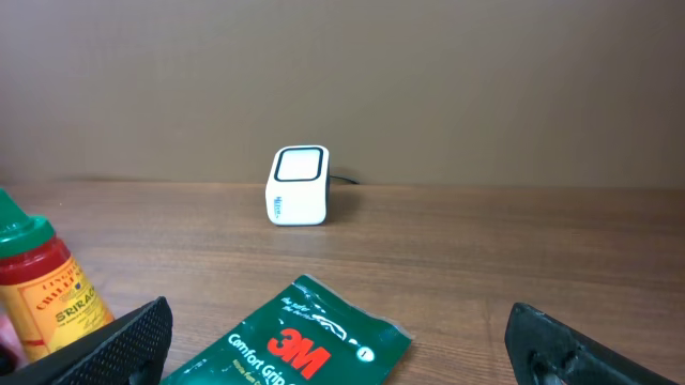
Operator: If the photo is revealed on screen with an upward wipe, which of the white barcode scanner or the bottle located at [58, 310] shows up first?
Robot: the bottle
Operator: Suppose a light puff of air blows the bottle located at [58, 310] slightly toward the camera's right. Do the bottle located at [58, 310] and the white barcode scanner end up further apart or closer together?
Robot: closer together
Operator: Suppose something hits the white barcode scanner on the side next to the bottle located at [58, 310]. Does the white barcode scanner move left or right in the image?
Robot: right
